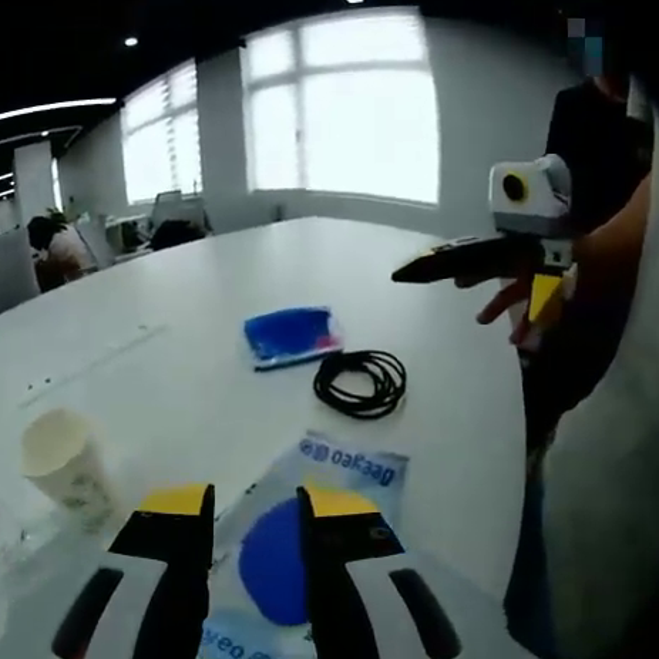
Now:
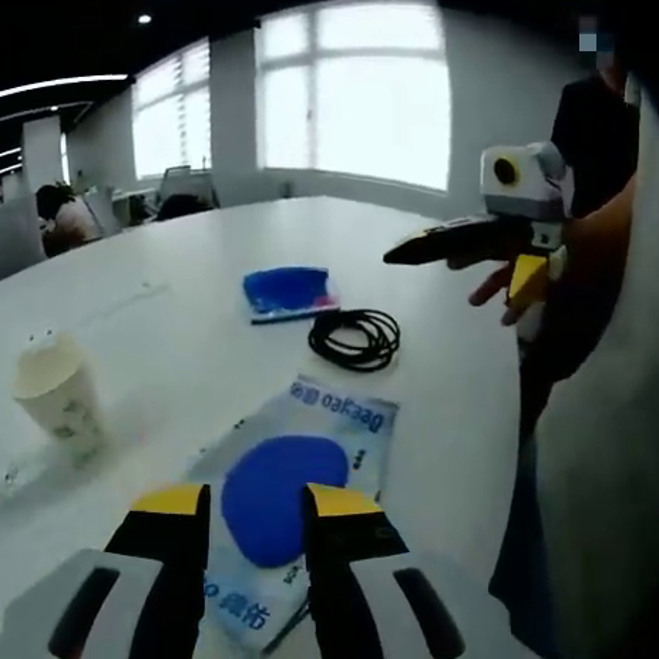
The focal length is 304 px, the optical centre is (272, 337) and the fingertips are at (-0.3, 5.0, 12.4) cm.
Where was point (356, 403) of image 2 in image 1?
[367, 459]
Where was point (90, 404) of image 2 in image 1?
[98, 477]
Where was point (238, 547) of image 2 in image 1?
[257, 609]
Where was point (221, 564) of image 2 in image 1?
[243, 626]
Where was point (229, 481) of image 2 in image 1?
[245, 547]
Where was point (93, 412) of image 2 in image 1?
[101, 482]
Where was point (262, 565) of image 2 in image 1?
[281, 623]
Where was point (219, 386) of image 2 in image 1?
[226, 444]
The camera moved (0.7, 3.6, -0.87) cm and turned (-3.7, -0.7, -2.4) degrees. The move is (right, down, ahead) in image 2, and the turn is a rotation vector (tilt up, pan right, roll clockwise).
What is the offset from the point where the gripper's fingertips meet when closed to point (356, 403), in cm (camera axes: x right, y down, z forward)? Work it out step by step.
In image 1: (367, 459)
Lens distortion: too large to triangulate
Depth by eye ≈ 26.4 cm
Right of the camera ≈ 7.6 cm
Down from the camera ≈ 5.9 cm
Offset = (right, down, depth) − fingertips = (7.6, 5.9, 26.4) − (-0.3, 5.0, 12.4) = (7.9, 0.9, 14.0) cm
Between the fingers? no
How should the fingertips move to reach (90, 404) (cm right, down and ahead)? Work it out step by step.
In image 1: (98, 477)
Lens distortion: too large to triangulate
Depth by eye ≈ 20.3 cm
Right of the camera ≈ -14.3 cm
Down from the camera ≈ 5.2 cm
Offset = (right, down, depth) − fingertips = (-14.3, 5.2, 20.3) − (-0.3, 5.0, 12.4) = (-14.0, 0.2, 7.9) cm
Between the fingers? no
